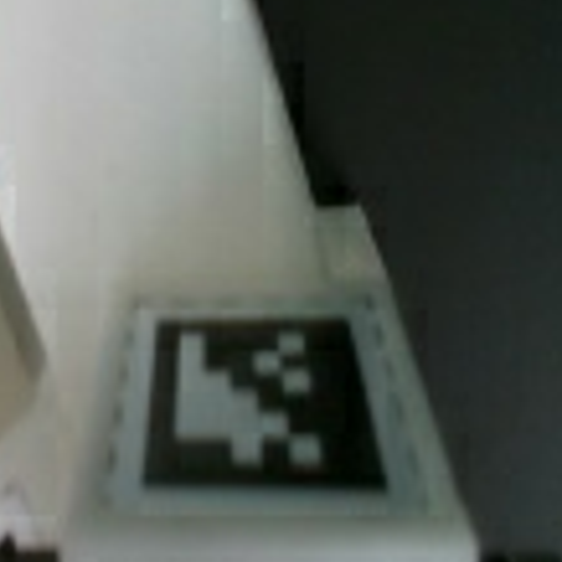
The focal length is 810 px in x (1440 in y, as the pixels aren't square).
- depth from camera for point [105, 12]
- 0.09 metres
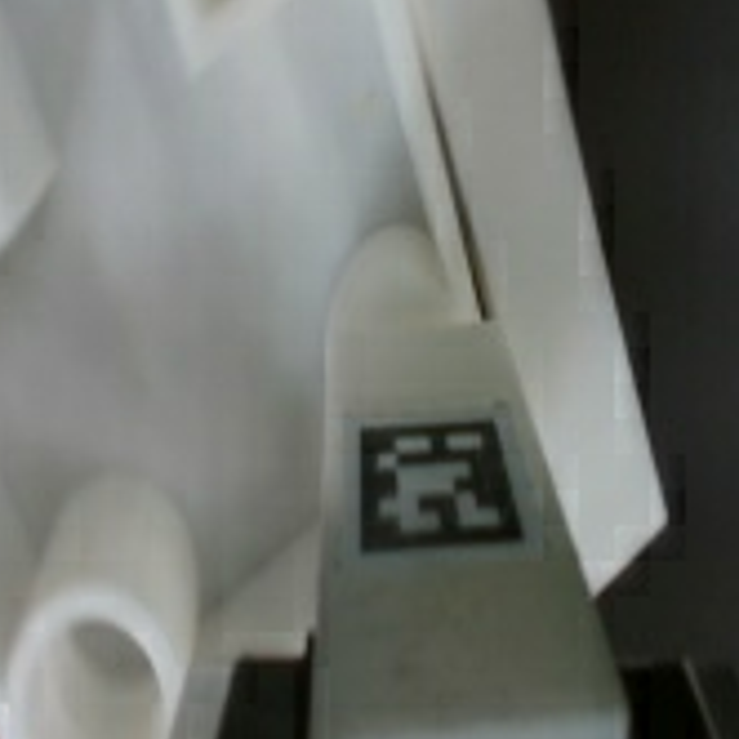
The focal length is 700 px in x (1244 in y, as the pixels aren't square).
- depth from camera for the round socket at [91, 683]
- 0.16 metres
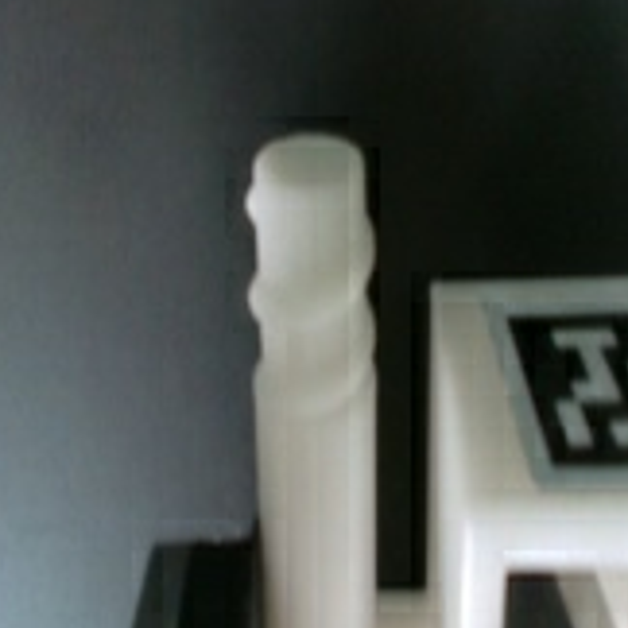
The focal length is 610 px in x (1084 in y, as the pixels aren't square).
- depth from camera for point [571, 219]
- 0.08 metres
